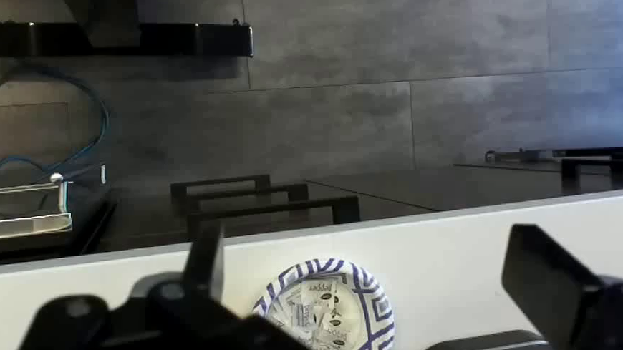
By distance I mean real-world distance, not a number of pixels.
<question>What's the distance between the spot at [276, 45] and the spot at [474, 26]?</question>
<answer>0.58 meters</answer>
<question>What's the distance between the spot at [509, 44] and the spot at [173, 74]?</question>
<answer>0.96 meters</answer>
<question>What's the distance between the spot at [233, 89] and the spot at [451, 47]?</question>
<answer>0.64 meters</answer>
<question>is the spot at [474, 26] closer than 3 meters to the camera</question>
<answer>yes</answer>
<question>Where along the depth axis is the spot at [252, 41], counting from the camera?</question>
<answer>1.36 meters</answer>
